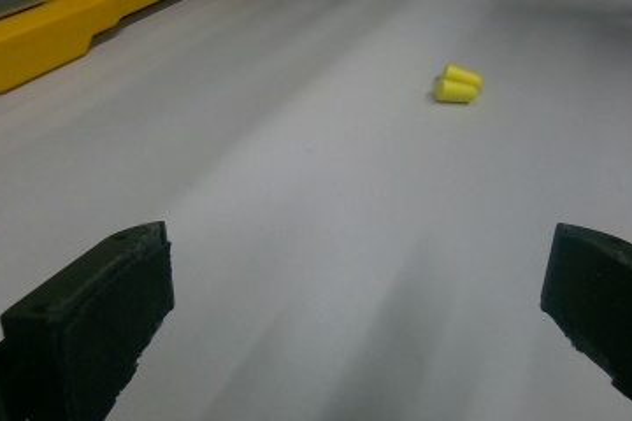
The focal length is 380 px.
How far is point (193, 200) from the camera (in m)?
0.16
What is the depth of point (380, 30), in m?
0.27
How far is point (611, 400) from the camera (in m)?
0.13
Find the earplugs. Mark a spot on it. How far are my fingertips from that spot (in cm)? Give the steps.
Where the fingertips would meet: at (357, 232), depth ≈ 11.2 cm
Earplugs: at (457, 83), depth ≈ 22.2 cm
Forward = object depth − fingertip depth = 22.2 − 11.2 = 11.0 cm
Right of the fingertips ≈ 6.9 cm
Down from the fingertips ≈ -8.1 cm
Straight-line distance = √(forward² + right² + down²) = √(11.0² + 6.9² + (-8.1)²) = 15.3 cm
